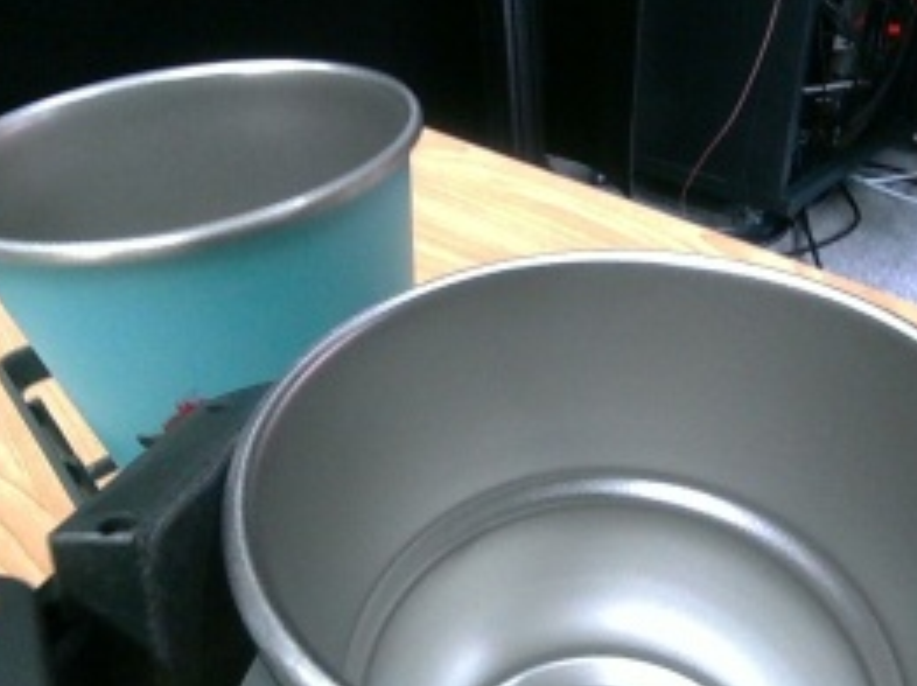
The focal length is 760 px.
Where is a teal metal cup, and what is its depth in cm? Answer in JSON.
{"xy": [173, 208], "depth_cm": 17.2}
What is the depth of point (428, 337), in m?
0.10
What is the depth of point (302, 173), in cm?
17.5
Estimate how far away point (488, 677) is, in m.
0.12
